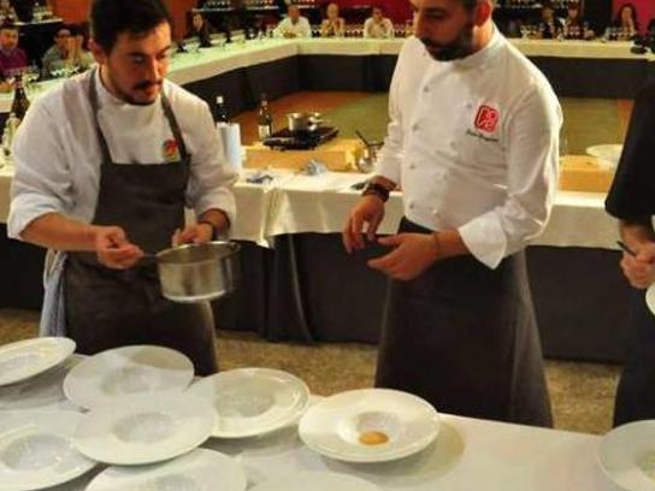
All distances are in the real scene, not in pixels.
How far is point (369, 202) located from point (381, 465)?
851 mm

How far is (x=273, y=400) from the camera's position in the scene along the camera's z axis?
1.53m

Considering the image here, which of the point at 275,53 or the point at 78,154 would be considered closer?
the point at 78,154

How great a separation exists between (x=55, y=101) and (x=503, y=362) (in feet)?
3.71

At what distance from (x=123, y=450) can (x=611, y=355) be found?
96.6 inches

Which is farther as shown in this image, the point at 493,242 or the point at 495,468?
the point at 493,242

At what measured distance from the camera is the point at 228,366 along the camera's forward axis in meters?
3.42

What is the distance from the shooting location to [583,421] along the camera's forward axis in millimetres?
2941

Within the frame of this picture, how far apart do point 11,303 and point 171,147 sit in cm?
252

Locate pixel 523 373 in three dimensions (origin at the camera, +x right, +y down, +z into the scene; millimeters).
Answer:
(450, 295, 1945)

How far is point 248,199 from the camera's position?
3465 millimetres

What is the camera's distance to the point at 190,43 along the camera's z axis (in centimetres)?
816

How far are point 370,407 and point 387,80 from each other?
338 inches

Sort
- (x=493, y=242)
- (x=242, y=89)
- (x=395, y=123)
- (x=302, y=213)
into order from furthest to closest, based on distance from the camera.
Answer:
1. (x=242, y=89)
2. (x=302, y=213)
3. (x=395, y=123)
4. (x=493, y=242)

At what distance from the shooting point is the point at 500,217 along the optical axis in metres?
1.74

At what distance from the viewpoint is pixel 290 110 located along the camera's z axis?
8.77 m

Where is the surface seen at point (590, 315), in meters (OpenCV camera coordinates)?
(1.03, 0.28, 3.30)

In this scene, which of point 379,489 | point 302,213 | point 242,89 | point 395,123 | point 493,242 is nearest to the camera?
point 379,489

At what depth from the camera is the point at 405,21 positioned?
1288 cm

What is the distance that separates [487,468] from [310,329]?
234 centimetres

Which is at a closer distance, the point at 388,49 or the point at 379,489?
the point at 379,489

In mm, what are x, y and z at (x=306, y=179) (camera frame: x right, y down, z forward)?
(-88, -274, 3564)

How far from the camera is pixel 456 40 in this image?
1738mm
